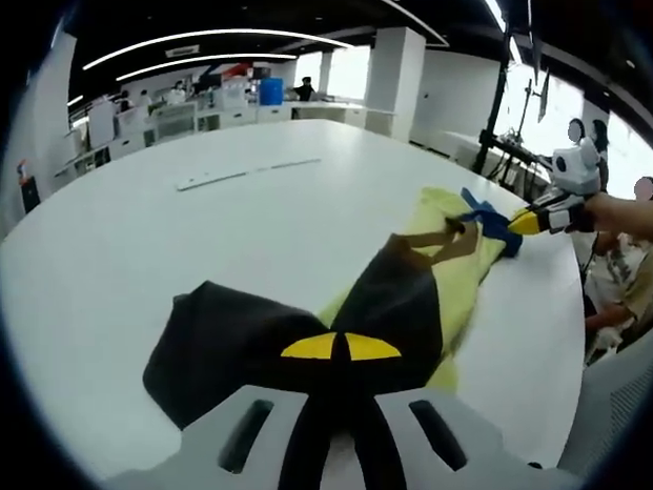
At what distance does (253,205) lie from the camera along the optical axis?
0.279m

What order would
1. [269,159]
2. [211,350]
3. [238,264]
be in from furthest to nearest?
1. [269,159]
2. [238,264]
3. [211,350]

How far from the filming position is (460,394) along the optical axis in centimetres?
10.5

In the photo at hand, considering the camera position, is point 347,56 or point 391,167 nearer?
point 391,167

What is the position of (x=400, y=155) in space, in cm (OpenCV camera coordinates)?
(19.7, -24.4, 54.8)

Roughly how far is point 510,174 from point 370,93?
3.420 m

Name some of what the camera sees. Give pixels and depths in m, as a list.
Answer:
- long white strip (212, 180): 0.335 m
- blue cloth (483, 219): 0.242 m

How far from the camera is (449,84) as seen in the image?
3.166 meters

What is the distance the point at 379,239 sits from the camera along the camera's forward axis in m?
0.238

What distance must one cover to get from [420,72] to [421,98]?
73.1 centimetres

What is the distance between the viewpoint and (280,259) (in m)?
0.203

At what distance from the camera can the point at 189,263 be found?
7.41 inches

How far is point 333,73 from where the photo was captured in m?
4.373

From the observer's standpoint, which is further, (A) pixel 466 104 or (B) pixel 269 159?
(A) pixel 466 104

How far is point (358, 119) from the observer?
8.937 feet

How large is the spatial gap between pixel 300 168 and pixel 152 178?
1.072 feet

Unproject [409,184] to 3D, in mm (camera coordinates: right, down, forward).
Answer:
(151, -111, 379)

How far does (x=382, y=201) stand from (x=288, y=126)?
2.076 feet
